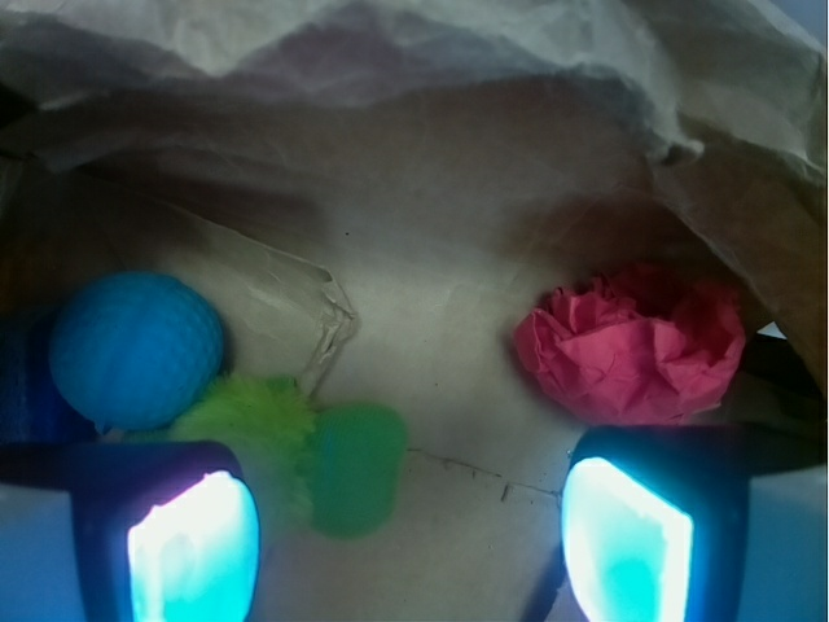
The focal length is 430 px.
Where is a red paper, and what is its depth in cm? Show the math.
Location: (630, 347)
Endpoints: (513, 344), (745, 344)
Size in the image = 745 - 513 = 232 px
Real size ≈ 5.8 cm
Depth = focal length × real size / size in the image = 430 × 5.8 / 232 = 10.8 cm
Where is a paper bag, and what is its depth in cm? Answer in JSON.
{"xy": [428, 156], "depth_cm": 11.4}
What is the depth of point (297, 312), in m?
0.131
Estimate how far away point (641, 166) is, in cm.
9.9
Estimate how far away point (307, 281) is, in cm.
12.5
